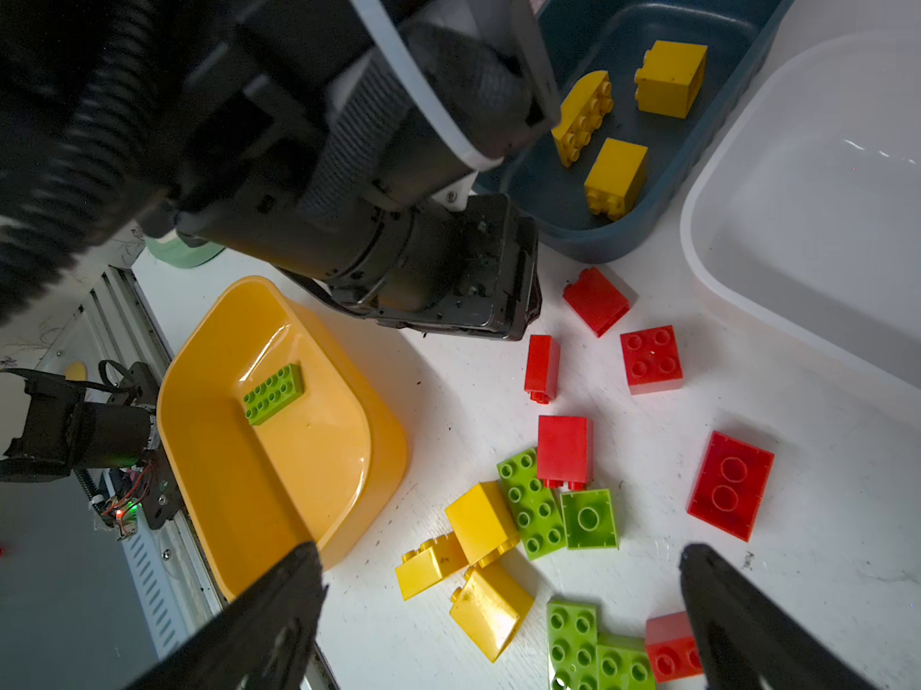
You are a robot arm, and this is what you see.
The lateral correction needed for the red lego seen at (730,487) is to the right.
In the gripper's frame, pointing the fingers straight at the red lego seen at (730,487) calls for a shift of 0.136 meters right and 0.081 meters down.
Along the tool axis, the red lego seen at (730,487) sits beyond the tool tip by 0.103 meters.
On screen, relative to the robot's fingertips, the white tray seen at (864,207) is higher.
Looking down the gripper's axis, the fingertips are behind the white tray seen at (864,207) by 0.196 meters.
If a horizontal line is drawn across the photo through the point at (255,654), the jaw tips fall above it.
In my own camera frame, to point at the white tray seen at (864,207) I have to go up.
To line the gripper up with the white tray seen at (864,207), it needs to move 0.236 meters right.
